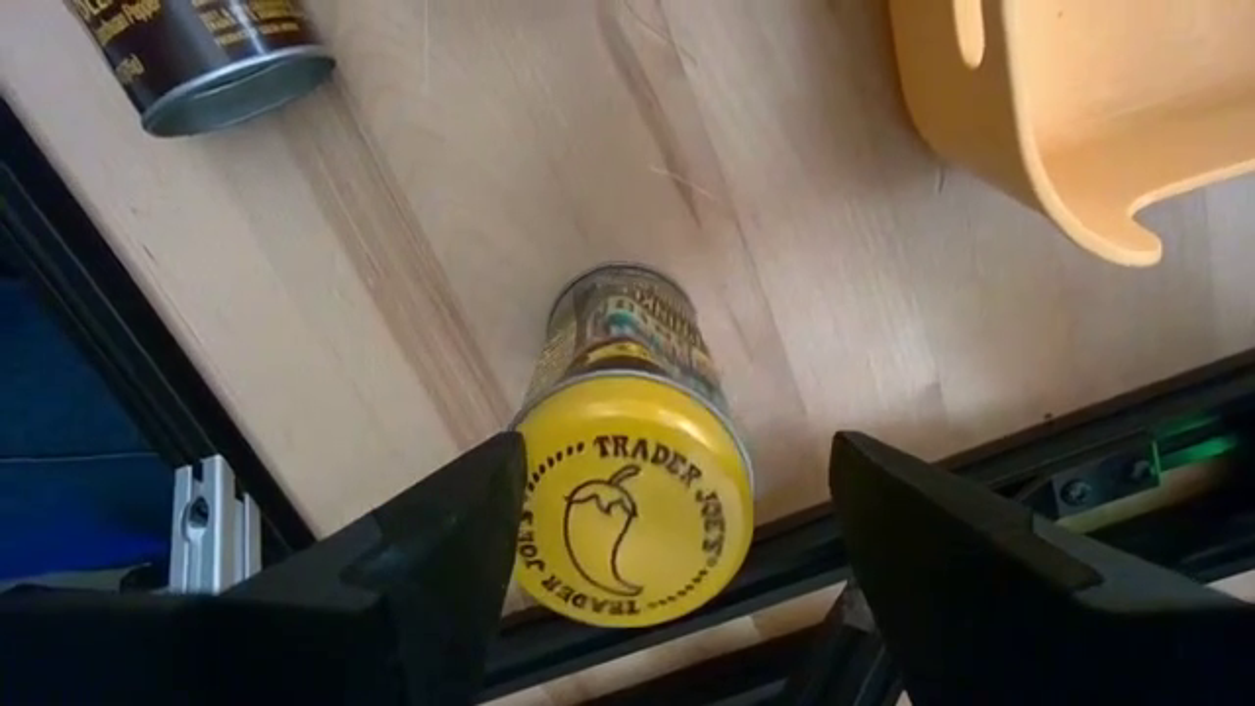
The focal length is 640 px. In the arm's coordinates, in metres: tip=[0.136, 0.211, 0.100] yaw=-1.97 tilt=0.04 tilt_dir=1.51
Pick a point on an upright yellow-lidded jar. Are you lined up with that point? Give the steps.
Upright yellow-lidded jar: at (632, 514)
Where the gripper would land: (686, 460)
Offset right in the image: about -0.009 m
Offset up in the image: about -0.008 m
Image right, in the arm's axes = (cos(yaw), sin(yaw)) = (cos(-1.97), sin(-1.97)) = (-0.389, -0.921)
Image up, in the arm's axes = (-sin(yaw), cos(yaw)) = (0.921, -0.389)
Move = offset right * image right + offset up * image up = -0.009 * (-0.389, -0.921) + (-0.008) * (0.921, -0.389) = (-0.004, 0.011) m
Goal = tip + move = (0.136, 0.211) + (-0.004, 0.011) = (0.132, 0.222) m
Distance to move = sqrt((-0.004)^2 + 0.011^2) = 0.012 m
Lined up (within 0.02 m)? 0.012 < 0.02, so yes
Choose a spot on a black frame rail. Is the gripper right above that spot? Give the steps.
Black frame rail: at (1097, 453)
Where the gripper would land: (686, 460)
Offset right in the image: about 0.139 m
Offset up in the image: about -0.048 m
Image right, in the arm's axes = (cos(yaw), sin(yaw)) = (cos(-1.97), sin(-1.97)) = (-0.389, -0.921)
Image up, in the arm's axes = (-sin(yaw), cos(yaw)) = (0.921, -0.389)
Move = offset right * image right + offset up * image up = 0.139 * (-0.389, -0.921) + (-0.048) * (0.921, -0.389) = (-0.098, -0.109) m
Goal = tip + move = (0.136, 0.211) + (-0.098, -0.109) = (0.038, 0.102) m
Distance to move = sqrt((-0.098)^2 + (-0.109)^2) = 0.147 m
Lined up (within 0.02 m)? 0.147 >= 0.02, so no
